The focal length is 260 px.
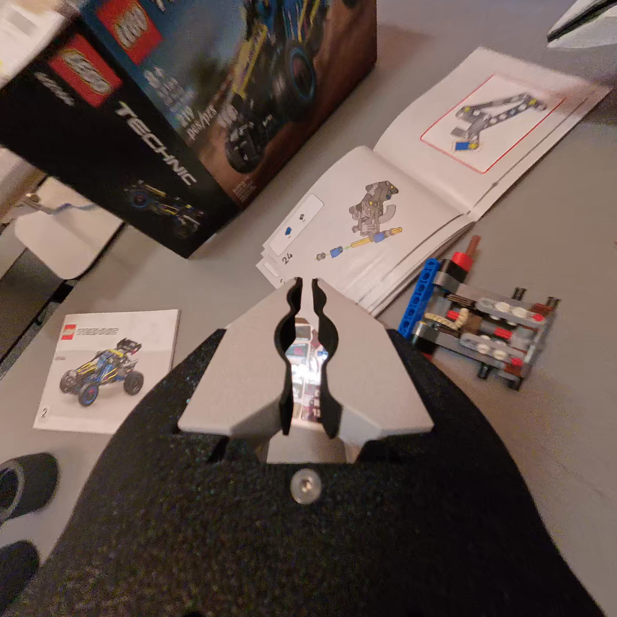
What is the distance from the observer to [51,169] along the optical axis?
0.139 metres

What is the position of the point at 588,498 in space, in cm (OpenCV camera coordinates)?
(14.3, 9.7, 13.2)

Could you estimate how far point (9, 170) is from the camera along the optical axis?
0.169 m

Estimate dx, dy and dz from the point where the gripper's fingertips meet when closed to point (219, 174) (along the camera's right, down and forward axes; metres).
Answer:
(-0.069, -0.090, 0.049)

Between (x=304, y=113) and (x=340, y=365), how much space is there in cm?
23.1

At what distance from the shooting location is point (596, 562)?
12.6 cm

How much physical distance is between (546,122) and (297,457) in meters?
0.294

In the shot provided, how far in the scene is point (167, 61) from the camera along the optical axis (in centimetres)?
13.9

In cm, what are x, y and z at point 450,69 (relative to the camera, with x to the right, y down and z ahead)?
(12.3, -20.7, 22.4)

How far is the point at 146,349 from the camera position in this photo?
0.228m

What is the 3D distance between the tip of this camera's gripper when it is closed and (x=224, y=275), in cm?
10.7

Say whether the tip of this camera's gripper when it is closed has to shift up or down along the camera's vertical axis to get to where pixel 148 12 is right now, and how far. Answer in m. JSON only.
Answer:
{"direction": "up", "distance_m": 0.128}

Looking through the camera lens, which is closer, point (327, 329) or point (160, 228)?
point (327, 329)

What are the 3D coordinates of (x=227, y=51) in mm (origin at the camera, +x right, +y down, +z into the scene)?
(-49, -154, 155)

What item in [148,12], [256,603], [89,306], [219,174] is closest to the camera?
[256,603]

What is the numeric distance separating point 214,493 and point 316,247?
175 millimetres

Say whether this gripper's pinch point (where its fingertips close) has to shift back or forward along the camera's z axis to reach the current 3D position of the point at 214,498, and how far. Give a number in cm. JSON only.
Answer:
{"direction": "back", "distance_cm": 10.5}

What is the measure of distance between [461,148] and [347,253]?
0.115 metres

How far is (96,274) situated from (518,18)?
1.491 feet

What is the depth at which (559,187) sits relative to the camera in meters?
0.176

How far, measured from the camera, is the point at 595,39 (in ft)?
0.462

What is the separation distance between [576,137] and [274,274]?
237mm

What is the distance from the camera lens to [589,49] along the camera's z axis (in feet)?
0.641

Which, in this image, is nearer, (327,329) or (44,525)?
(327,329)

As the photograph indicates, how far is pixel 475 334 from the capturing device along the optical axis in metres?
0.154

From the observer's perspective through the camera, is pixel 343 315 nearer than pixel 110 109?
Yes

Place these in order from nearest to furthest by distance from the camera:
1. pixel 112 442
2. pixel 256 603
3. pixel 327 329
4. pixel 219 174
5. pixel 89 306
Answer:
1. pixel 256 603
2. pixel 112 442
3. pixel 327 329
4. pixel 219 174
5. pixel 89 306
